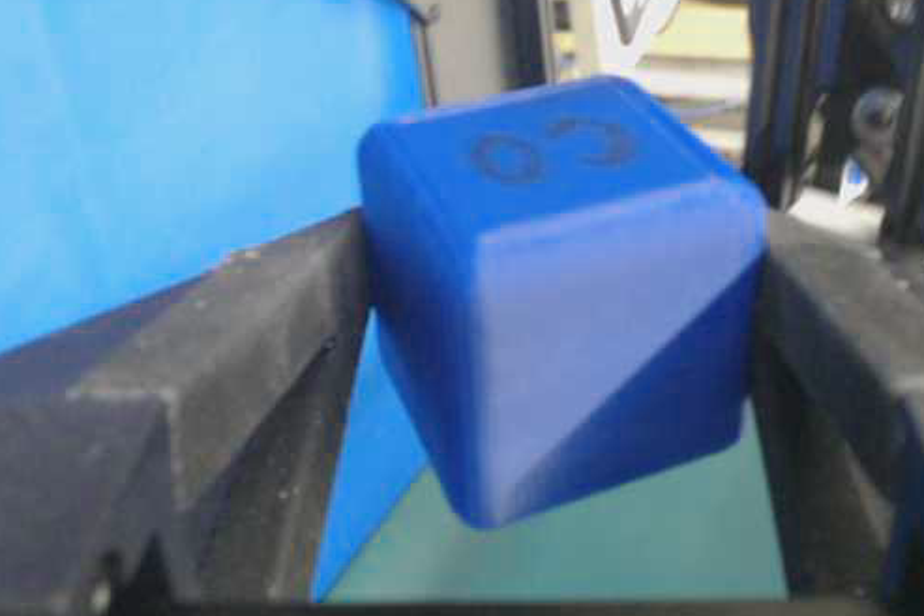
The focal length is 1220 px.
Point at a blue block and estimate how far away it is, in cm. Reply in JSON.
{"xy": [566, 249], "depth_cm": 13.2}
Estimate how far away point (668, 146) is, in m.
0.147
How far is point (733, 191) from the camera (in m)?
0.139
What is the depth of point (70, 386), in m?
0.093
